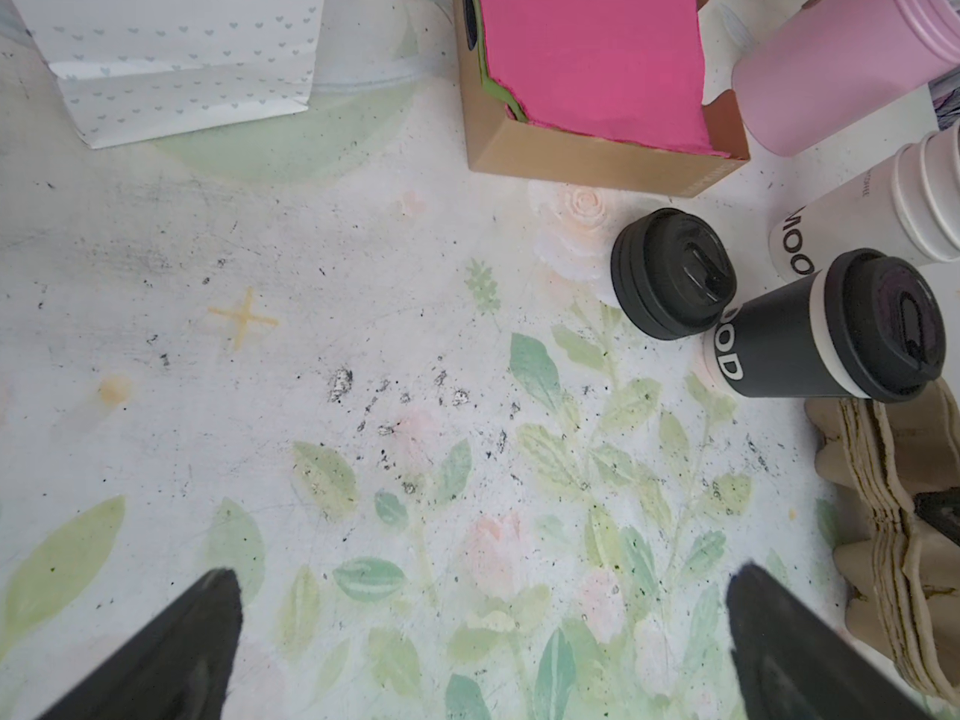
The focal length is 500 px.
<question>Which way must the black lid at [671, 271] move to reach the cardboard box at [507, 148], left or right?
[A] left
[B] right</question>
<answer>[A] left</answer>
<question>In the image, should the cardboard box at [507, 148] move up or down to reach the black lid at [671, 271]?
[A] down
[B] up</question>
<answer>[A] down</answer>
